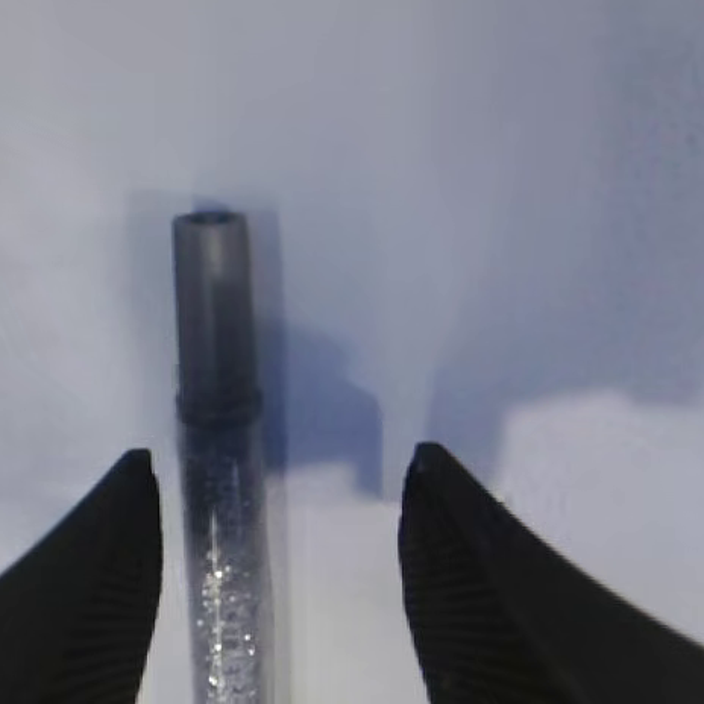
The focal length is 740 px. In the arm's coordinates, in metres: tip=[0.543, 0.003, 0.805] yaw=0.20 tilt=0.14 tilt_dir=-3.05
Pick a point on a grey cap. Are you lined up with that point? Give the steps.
Grey cap: pixel (216, 317)
Going straight down, the gripper lands at: (275, 461)
Gap right in the picture ≈ -0.009 m
Gap up in the picture ≈ 0.026 m
Picture right, in the arm's axes = (cos(yaw), sin(yaw)) = (cos(0.20), sin(0.20)) = (0.980, 0.199)
Picture up, in the arm's axes = (-sin(yaw), cos(yaw)) = (-0.199, 0.980)
Move = gap right * picture right + gap up * picture up = -0.009 * (0.980, 0.199) + 0.026 * (-0.199, 0.980) = (-0.014, 0.024) m
Goal = tip + move = (0.543, 0.003) + (-0.014, 0.024) = (0.529, 0.027) m
Length of the move = sqrt((-0.014)^2 + 0.024^2) = 0.028 m
Lined up (within 0.02 m)? 0.028 >= 0.02, so no
